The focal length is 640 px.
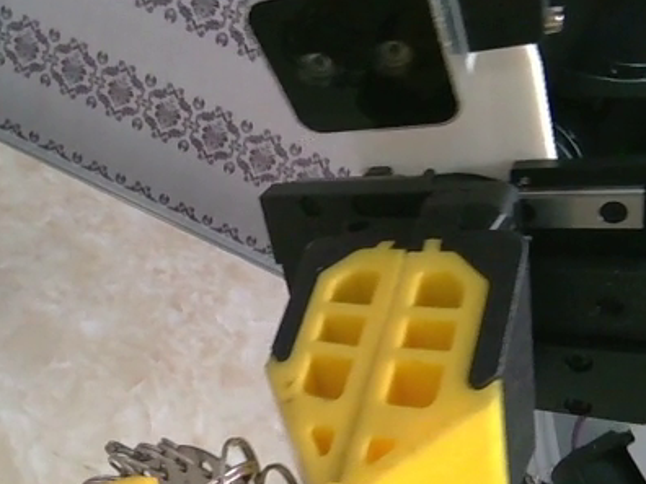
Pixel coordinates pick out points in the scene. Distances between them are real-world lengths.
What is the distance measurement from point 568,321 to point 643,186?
3.8 cm

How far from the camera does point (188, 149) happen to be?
29.26 inches

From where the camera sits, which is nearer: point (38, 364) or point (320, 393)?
point (320, 393)

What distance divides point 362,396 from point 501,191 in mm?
61

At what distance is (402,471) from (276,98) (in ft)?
2.019

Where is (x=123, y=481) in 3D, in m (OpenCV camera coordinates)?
(-0.027, 0.033, 0.084)

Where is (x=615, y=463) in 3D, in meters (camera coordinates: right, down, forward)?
(0.204, 0.156, 0.472)

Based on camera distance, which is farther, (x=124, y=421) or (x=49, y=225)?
(x=49, y=225)

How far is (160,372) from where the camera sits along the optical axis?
524 millimetres

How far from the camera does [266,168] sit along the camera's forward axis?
737 mm

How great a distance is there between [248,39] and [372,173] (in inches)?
20.86

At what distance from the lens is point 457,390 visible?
0.126m

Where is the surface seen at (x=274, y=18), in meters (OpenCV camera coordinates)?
(-0.011, -0.048, 0.140)

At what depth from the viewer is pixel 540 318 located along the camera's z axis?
178 millimetres

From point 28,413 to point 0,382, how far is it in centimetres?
3.4

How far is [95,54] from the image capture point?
70.2cm

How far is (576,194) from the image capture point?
0.165 metres

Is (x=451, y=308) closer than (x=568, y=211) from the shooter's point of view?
Yes

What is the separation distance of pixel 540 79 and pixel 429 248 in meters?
0.048

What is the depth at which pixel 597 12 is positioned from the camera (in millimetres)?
204

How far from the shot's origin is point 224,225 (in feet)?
2.580

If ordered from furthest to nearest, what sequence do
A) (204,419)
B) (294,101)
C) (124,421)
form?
1. (204,419)
2. (124,421)
3. (294,101)

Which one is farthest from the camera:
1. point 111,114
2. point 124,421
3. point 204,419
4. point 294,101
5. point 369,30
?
point 111,114
